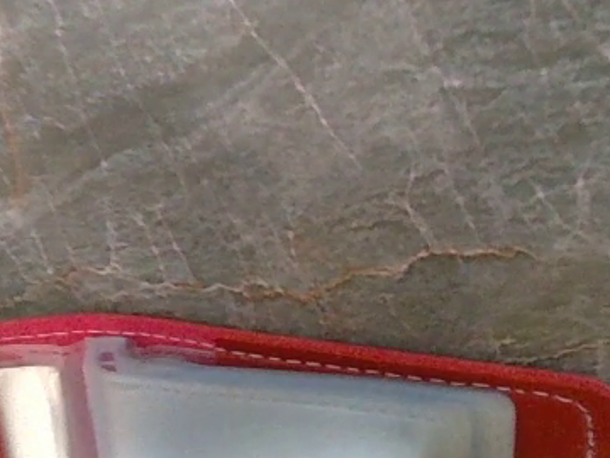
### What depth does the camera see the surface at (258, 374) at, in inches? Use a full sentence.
The range from the camera to the surface at (258, 374) is 4.0in.

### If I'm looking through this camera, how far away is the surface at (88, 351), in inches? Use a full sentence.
The distance from the camera to the surface at (88, 351) is 4.3in.

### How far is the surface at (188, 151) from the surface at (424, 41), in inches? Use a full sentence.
The direct distance between the surface at (188, 151) and the surface at (424, 41) works out to 1.5in.

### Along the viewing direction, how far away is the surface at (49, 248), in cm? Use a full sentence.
The z-distance from the camera to the surface at (49, 248) is 11.2cm.

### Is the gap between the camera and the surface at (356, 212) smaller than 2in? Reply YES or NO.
NO.

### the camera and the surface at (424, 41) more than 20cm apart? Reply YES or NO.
NO.

